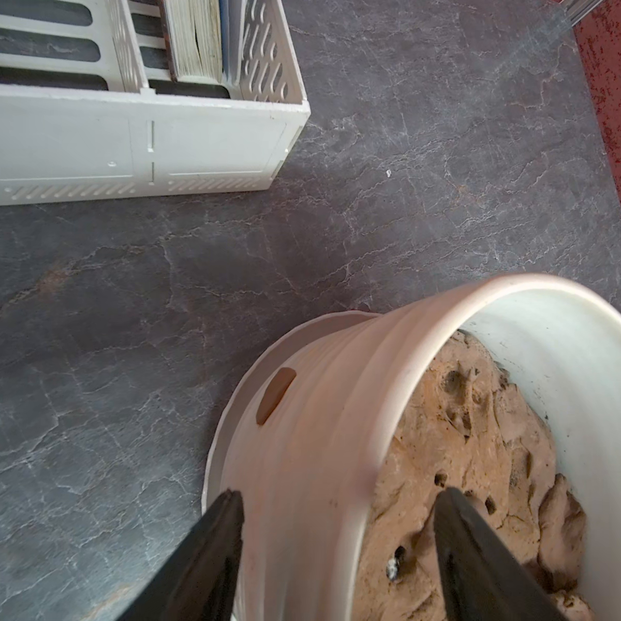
Distance from the fingertips to the ceramic pot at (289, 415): 4.7 centimetres.
